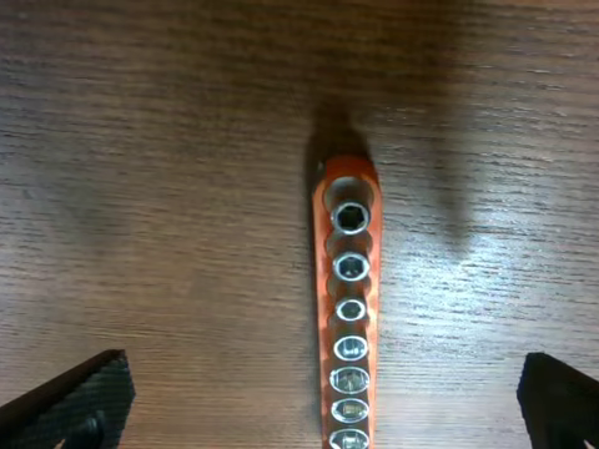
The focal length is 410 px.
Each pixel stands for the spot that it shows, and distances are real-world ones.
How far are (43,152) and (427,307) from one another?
11.4 cm

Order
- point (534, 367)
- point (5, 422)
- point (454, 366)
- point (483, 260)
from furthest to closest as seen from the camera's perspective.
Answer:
point (454, 366) → point (483, 260) → point (534, 367) → point (5, 422)

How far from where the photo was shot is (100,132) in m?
0.101

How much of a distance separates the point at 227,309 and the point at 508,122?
0.094m

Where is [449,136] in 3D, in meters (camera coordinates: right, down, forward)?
(0.037, -0.021, 0.096)

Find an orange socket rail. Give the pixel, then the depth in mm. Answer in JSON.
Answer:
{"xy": [350, 311], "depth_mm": 101}

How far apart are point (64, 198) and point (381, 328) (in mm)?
99

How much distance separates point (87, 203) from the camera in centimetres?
11.1

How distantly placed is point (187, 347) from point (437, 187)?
9.4 centimetres

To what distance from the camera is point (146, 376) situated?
0.143 meters

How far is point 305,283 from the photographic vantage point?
0.394 feet

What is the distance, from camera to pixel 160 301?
127 mm

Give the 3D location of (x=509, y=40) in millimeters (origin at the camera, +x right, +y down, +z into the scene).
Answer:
(46, -40, 85)

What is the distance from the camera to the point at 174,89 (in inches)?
3.75

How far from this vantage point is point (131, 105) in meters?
0.098

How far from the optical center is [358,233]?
0.306 feet

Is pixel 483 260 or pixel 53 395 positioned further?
pixel 483 260

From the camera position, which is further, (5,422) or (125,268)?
(125,268)
